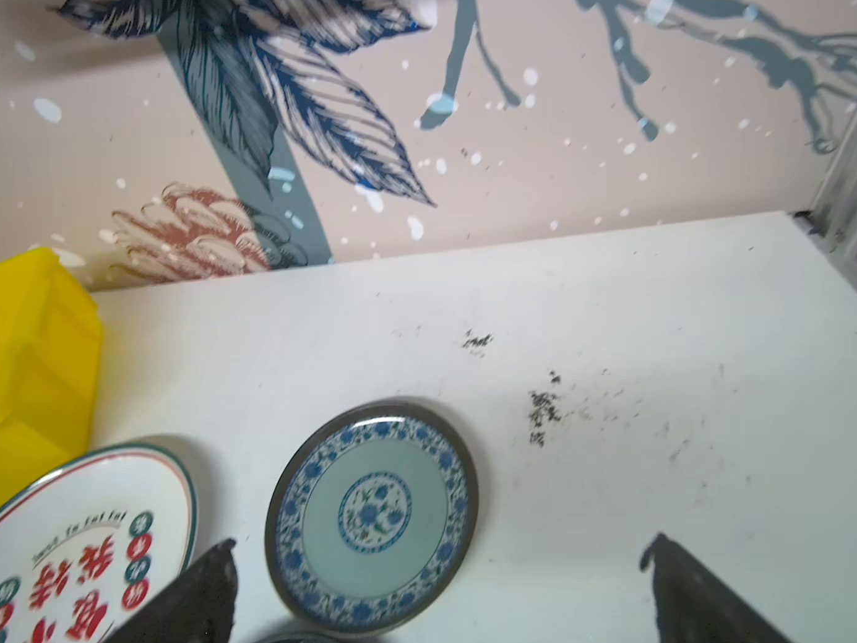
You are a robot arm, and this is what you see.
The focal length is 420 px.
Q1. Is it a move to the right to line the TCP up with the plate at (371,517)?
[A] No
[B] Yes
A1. [A] No

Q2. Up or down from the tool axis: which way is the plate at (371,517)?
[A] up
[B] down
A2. [B] down

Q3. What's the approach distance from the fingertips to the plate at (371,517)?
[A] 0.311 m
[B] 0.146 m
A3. [B] 0.146 m

